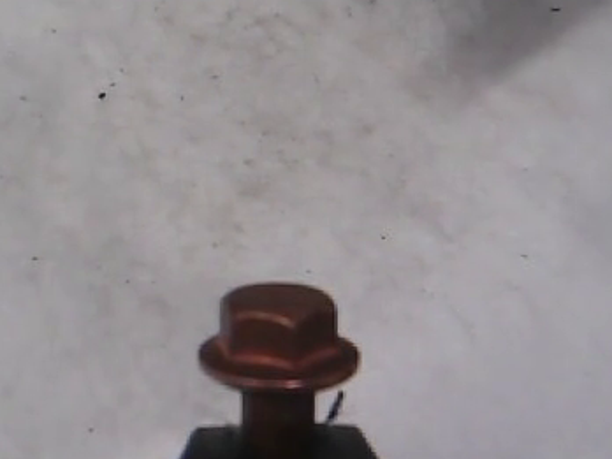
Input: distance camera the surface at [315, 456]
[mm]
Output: About 104 millimeters.
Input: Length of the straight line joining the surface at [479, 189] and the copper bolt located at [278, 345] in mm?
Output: About 231 millimeters.
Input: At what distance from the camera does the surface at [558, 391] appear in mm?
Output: About 305 millimeters.
